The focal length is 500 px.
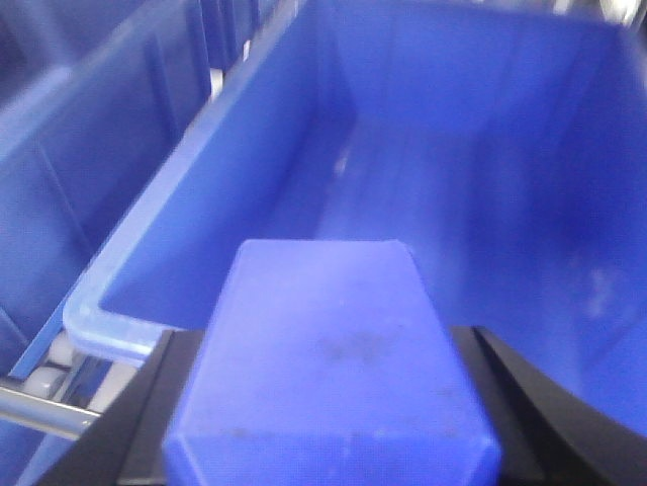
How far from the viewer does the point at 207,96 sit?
656 millimetres

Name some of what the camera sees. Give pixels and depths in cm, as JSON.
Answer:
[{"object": "blue bin", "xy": [201, 193], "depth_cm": 36.8}, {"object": "blue block", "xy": [330, 354], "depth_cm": 7.8}]

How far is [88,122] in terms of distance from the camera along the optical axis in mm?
441

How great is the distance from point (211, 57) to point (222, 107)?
0.296 metres

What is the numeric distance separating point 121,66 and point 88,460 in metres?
0.462

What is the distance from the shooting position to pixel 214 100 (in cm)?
39.4

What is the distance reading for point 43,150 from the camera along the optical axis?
39.4 centimetres

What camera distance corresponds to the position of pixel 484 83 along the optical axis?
60.0 cm

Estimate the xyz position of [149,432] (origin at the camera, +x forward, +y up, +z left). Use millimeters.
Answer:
(77, -31, 27)

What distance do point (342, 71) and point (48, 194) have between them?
0.371 m

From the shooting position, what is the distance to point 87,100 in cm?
43.2

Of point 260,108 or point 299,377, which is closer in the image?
point 299,377

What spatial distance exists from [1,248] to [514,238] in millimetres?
461

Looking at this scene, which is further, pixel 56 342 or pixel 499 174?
pixel 499 174

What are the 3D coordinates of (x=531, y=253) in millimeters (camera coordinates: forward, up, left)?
(506, -27, -207)

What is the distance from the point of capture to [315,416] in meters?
0.065

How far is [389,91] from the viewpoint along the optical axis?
2.083 feet

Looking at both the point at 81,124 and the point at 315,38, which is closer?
the point at 81,124
